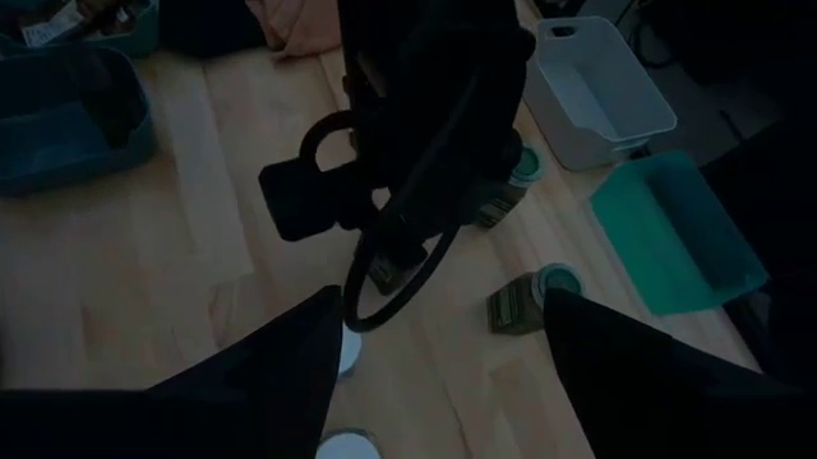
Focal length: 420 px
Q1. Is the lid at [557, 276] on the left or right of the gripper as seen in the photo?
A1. right

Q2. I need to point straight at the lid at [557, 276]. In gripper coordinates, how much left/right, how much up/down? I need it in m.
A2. 0.113 m right / 0.103 m down

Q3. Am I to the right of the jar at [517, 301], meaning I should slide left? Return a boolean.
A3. false

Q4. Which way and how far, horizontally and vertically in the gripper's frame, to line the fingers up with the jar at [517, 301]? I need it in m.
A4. 0.085 m right / 0.137 m down

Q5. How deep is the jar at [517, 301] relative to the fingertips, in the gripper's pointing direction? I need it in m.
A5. 0.236 m

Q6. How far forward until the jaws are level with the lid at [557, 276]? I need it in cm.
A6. 22.1 cm

